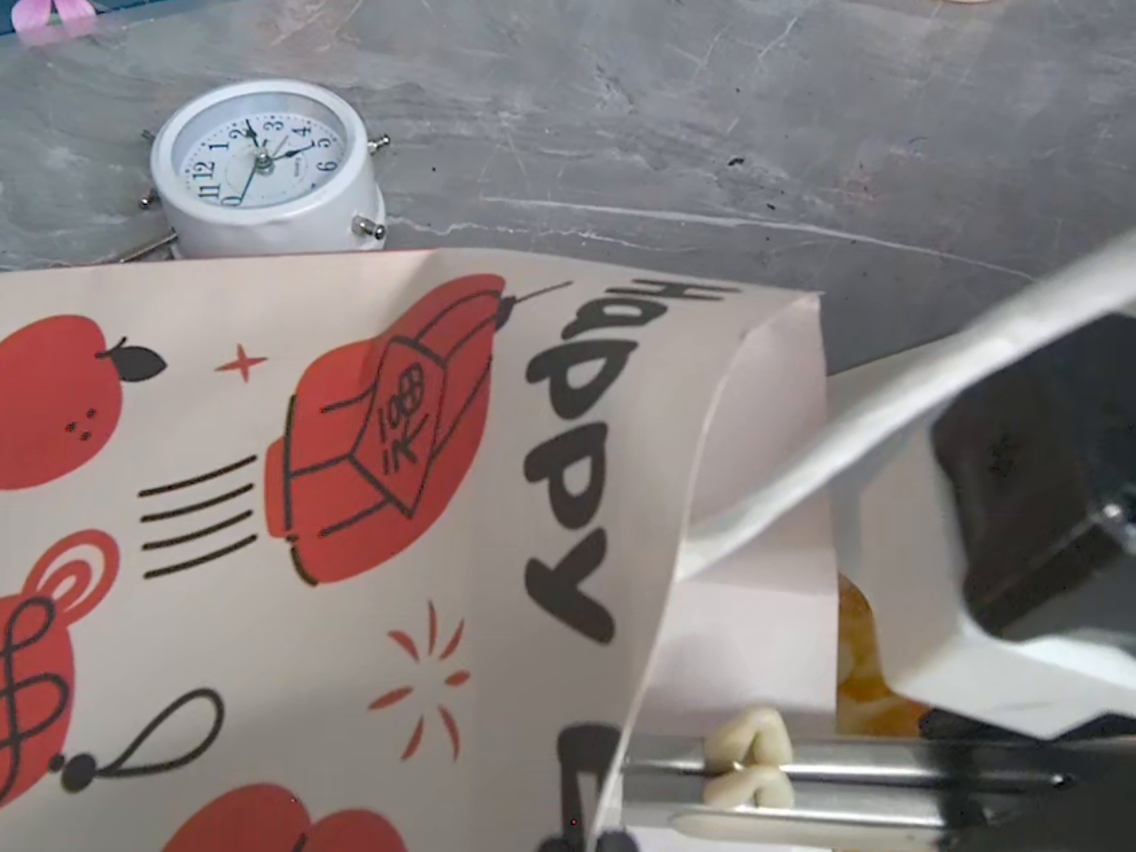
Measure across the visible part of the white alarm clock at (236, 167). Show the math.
Physical size ~ 8.0 cm
Opposite edges: (152, 171), (371, 162)
Size in pixels = sqrt((371 - 152)**2 + (171 - 162)**2) = 219 px
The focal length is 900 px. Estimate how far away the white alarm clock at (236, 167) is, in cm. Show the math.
Distance from the camera = focal length * physical size / size in pixels = 900 * 8.0 / 219 = 32.9 cm
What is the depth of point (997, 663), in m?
0.101
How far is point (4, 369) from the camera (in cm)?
20.9
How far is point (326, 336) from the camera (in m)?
0.193
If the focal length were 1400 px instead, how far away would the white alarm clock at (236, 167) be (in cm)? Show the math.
Distance from the camera = focal length * physical size / size in pixels = 1400 * 8.0 / 219 = 51.1 cm
